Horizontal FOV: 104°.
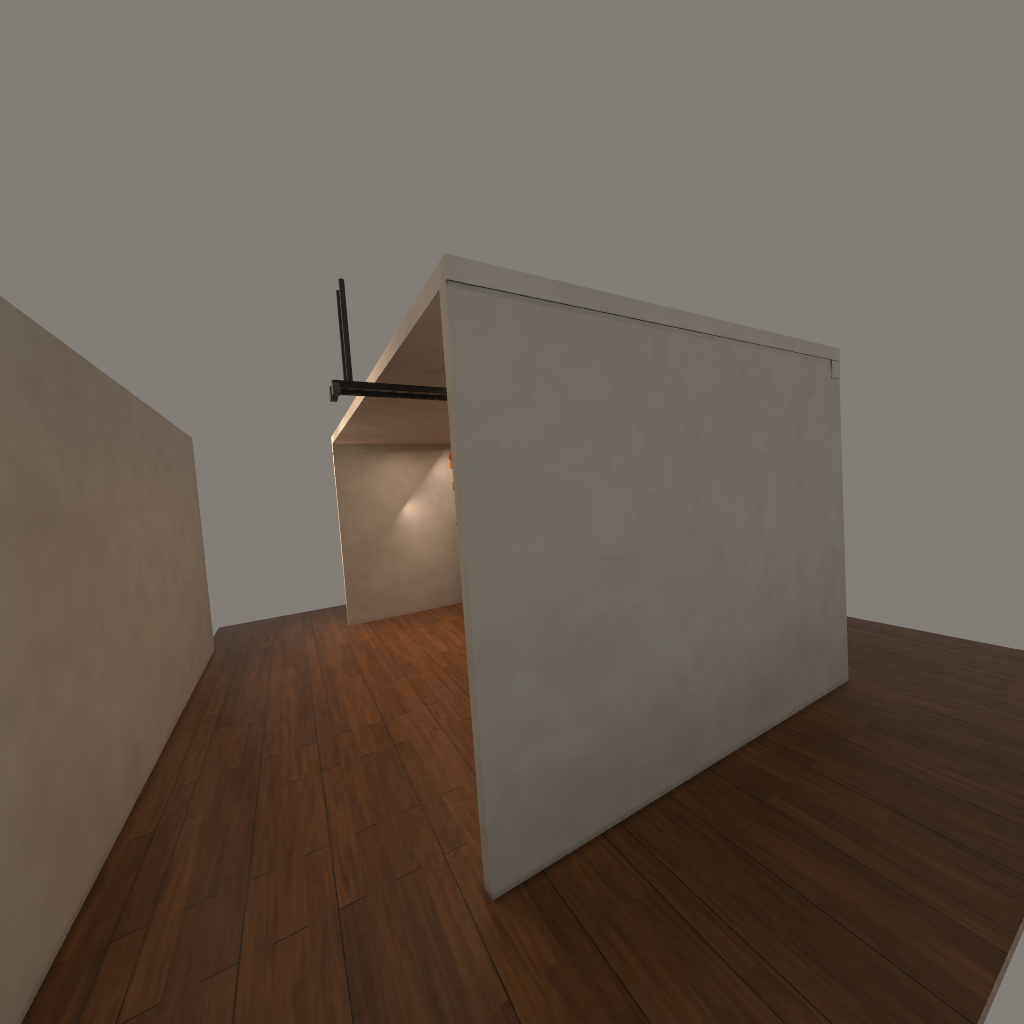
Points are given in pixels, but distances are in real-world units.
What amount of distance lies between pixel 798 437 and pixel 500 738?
288.6 cm

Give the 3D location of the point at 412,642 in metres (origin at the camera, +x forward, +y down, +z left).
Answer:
(4.947, 1.607, 1.225)

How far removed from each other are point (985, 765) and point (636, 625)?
223.6 centimetres

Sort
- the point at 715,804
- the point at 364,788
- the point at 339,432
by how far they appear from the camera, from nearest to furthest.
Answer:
1. the point at 715,804
2. the point at 364,788
3. the point at 339,432

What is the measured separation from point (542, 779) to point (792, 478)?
8.560 ft

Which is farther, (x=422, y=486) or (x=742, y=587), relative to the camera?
(x=422, y=486)

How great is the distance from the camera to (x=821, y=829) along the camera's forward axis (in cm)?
197.2

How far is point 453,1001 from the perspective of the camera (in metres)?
1.399

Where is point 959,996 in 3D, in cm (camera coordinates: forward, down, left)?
(132.1, 159.3, -147.1)

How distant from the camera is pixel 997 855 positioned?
1782mm

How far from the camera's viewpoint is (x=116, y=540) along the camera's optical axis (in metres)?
2.577

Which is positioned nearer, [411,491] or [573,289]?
[573,289]

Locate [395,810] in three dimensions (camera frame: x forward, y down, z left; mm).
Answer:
(2281, 1695, 661)

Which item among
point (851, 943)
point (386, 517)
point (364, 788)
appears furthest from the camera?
point (386, 517)

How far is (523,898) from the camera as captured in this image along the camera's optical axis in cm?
173.7

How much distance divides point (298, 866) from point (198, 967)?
0.444 meters

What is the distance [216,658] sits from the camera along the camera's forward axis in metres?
4.864

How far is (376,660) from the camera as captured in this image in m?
4.462

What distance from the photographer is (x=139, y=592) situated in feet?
9.432

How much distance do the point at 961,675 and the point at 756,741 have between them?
218.3 cm

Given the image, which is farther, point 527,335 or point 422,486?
point 422,486

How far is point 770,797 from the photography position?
2.190 m

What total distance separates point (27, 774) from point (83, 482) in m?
1.441
